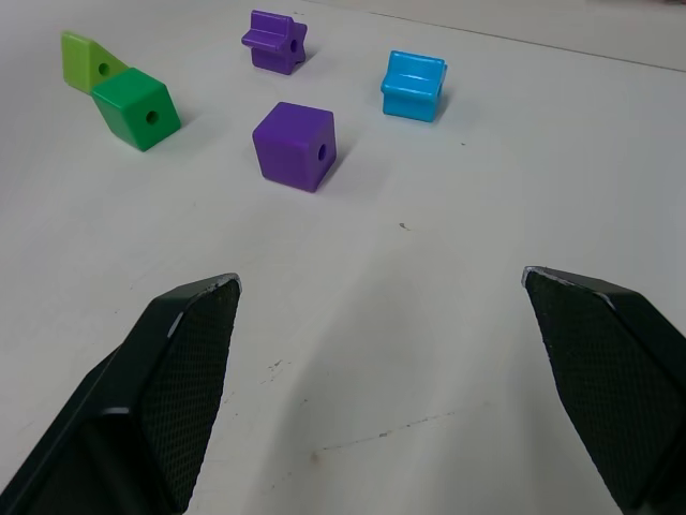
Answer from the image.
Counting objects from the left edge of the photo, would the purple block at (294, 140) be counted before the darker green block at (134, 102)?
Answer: No.
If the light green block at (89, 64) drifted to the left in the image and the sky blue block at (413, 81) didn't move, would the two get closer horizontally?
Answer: No.
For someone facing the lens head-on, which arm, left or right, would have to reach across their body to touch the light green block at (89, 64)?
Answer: Left.
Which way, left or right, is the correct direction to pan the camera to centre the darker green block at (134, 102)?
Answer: Left.
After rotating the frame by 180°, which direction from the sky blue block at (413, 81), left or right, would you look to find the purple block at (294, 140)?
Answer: Right.
